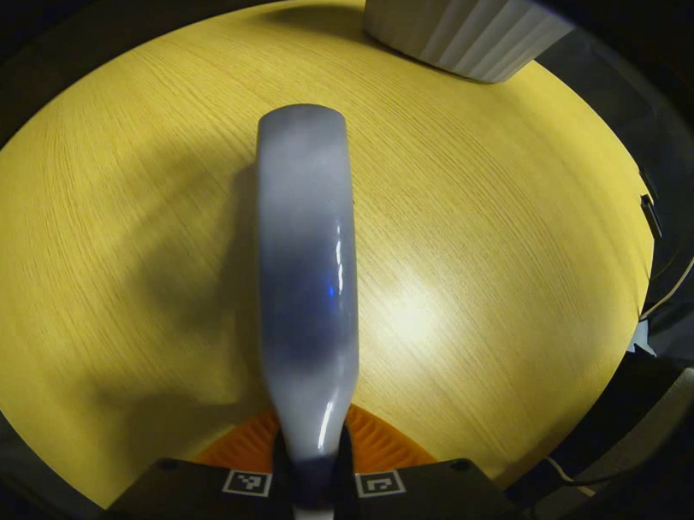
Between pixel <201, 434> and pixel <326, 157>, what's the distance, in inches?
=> 7.5 inches.
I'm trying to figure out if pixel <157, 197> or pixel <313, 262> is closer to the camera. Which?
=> Pixel <313, 262>.
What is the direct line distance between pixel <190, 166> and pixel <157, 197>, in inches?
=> 1.2 inches.
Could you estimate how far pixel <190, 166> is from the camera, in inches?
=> 5.4 inches.
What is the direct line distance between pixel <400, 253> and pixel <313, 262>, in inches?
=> 3.2 inches.
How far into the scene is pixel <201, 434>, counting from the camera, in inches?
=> 4.9 inches.
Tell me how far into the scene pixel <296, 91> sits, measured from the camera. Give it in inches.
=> 6.1 inches.
